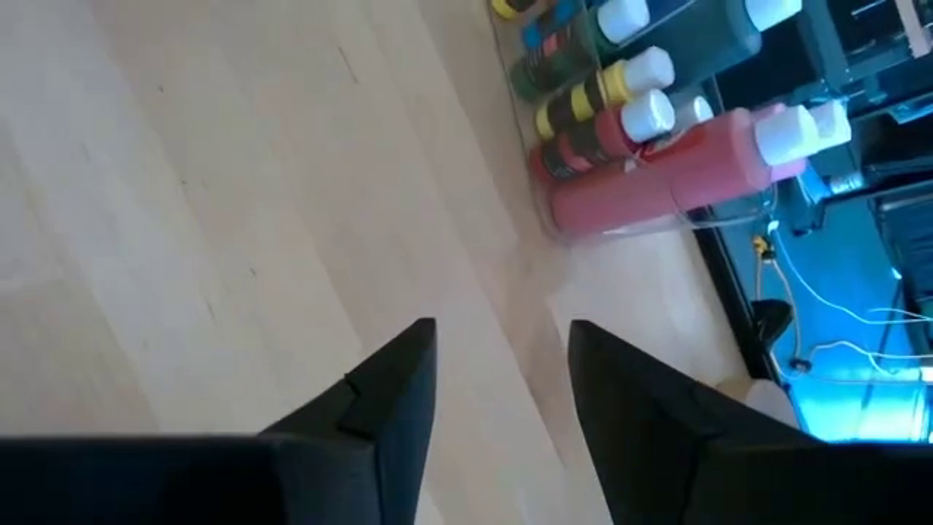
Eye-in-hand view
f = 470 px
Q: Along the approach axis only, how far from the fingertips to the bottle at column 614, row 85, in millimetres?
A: 241 mm
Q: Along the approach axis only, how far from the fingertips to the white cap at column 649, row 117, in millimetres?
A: 204 mm
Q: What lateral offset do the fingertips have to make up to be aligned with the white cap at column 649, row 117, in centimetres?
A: Right: 10.2 cm
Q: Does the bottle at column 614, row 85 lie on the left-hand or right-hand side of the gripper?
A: Right
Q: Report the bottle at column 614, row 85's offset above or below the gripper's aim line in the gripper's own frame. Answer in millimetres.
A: Up: 54 mm
